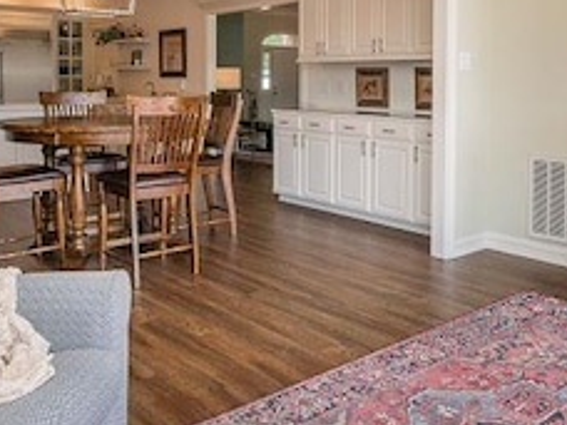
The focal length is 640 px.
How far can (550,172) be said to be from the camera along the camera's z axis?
403 cm

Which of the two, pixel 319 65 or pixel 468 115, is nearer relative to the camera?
pixel 468 115

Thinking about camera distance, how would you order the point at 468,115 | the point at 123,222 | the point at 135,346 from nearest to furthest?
the point at 135,346 < the point at 468,115 < the point at 123,222

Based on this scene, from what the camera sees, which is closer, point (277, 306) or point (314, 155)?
point (277, 306)

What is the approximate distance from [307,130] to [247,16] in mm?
5893

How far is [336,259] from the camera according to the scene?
439 cm

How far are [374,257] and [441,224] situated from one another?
505 millimetres

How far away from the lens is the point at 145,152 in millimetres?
4036

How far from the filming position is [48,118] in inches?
198

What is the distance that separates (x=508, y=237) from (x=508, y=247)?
0.22ft

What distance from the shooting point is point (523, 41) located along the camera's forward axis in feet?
13.2

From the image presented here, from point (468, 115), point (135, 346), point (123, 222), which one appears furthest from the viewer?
point (123, 222)

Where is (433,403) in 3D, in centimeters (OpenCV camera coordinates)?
(58, 69, 247)

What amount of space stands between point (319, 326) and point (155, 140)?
158 centimetres

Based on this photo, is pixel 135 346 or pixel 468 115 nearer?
pixel 135 346

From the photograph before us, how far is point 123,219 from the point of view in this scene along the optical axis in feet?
17.5

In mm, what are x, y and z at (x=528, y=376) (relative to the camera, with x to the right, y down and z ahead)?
(1003, 645, 2627)

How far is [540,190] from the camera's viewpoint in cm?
412

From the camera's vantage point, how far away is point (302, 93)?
21.0 ft

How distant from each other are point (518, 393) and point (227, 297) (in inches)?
67.8

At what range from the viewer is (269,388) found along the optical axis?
8.78ft

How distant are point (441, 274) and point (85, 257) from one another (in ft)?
7.75

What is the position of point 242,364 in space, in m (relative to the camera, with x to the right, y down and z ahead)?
(-0.14, 0.61, 2.91)
